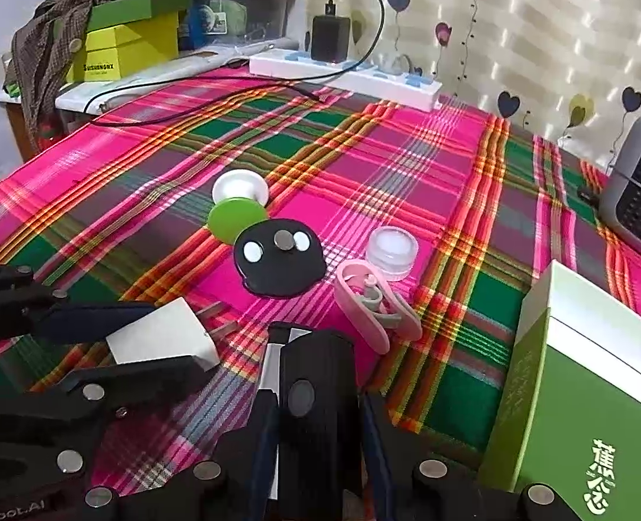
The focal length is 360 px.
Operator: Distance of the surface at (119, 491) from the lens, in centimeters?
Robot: Looks like 10.4 cm.
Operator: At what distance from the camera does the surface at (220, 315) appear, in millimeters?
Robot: 169 mm, roughly.
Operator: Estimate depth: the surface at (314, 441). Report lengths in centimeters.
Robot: I'd estimate 9.9 cm.
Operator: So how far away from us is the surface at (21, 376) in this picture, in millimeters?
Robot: It's roughly 130 mm from the lens.
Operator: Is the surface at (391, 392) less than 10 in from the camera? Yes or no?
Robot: Yes.
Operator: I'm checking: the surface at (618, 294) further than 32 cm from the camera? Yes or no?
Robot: No.
